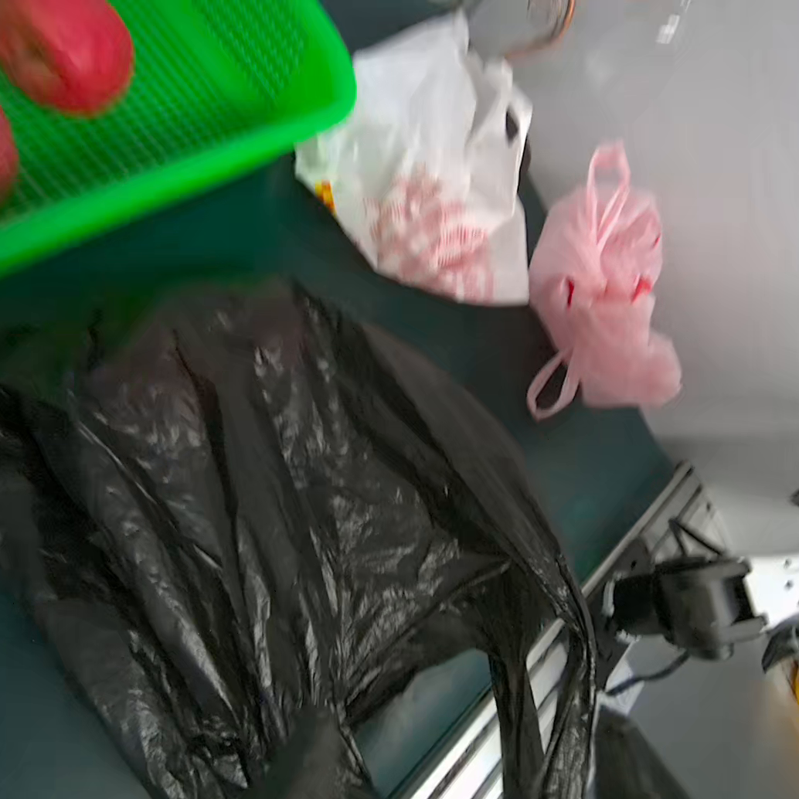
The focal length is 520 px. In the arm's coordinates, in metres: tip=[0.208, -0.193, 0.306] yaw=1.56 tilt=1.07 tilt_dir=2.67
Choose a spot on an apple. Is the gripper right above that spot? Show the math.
Apple: pixel (61, 46)
Where the gripper would land: (170, 721)
Offset right in the image: about -0.141 m
Offset up in the image: about 0.343 m
Image right, in the arm's axes = (cos(yaw), sin(yaw)) = (cos(1.56), sin(1.56)) = (0.011, 1.000)
Image up, in the arm's axes = (-sin(yaw), cos(yaw)) = (-1.000, 0.011)
Move = offset right * image right + offset up * image up = -0.141 * (0.011, 1.000) + 0.343 * (-1.000, 0.011) = (-0.345, -0.137) m
New position = tip + move = (0.208, -0.193) + (-0.345, -0.137) = (-0.137, -0.330) m
Length of the move = sqrt((-0.345)^2 + (-0.137)^2) = 0.371 m
Lined up (within 0.02 m)? 0.371 >= 0.02, so no
